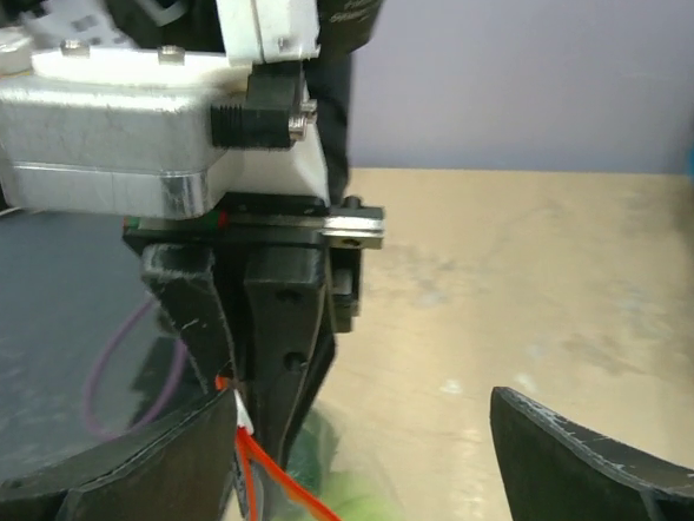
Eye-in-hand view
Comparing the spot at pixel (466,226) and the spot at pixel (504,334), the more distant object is the spot at pixel (466,226).
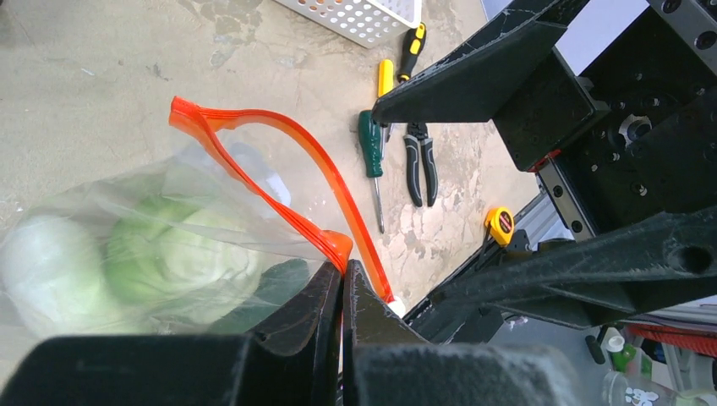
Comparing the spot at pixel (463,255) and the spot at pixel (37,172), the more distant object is the spot at pixel (463,255).
